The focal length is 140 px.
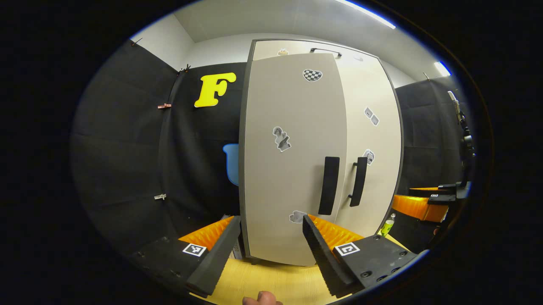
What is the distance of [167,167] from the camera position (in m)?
0.731

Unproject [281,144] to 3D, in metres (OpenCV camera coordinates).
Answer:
(0.024, -0.027, 0.317)

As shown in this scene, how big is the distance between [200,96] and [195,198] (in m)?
0.840

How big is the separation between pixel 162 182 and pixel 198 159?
347 mm

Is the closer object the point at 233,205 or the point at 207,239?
the point at 207,239

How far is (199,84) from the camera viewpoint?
81.6 cm

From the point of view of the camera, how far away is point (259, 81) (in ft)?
1.091

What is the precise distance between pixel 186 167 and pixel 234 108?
57.0 cm

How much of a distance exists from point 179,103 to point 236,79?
0.485 meters

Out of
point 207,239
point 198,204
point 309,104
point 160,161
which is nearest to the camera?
point 207,239

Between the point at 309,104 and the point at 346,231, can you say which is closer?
the point at 346,231

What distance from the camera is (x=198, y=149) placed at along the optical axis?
2.683ft

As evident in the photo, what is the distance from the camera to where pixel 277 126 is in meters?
0.319

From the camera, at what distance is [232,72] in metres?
0.838

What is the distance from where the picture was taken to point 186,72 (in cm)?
79.5

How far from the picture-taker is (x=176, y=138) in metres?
0.775

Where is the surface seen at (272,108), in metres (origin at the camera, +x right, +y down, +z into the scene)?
(0.003, -0.131, 0.321)

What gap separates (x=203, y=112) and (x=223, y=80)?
32.8cm

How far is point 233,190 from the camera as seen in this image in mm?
866

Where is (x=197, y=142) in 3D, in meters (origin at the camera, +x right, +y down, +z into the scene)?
(-0.506, -0.095, 0.820)

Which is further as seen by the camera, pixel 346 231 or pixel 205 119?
pixel 205 119

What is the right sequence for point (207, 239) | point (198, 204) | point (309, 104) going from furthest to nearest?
point (198, 204), point (309, 104), point (207, 239)

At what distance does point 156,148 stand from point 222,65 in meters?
0.890
